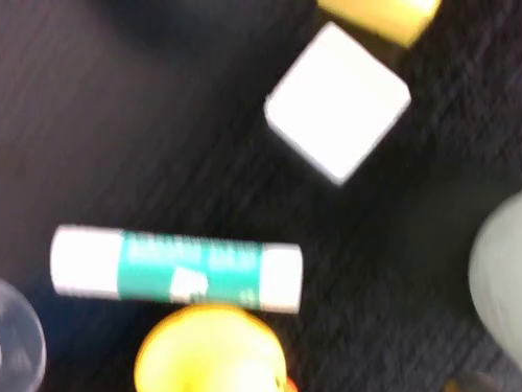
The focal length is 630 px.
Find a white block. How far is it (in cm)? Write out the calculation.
Pixel: (338, 99)
Edges: (296, 150), (373, 57)
Size in the image = sqrt((373 - 296)**2 + (150 - 57)**2) = 121 px
Actual size ~ 3.8 cm
Distance from the camera = focal length * actual size / size in the image = 630 * 3.8 / 121 = 19.8 cm
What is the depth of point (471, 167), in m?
0.230
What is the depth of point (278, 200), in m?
0.228
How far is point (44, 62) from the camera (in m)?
0.227
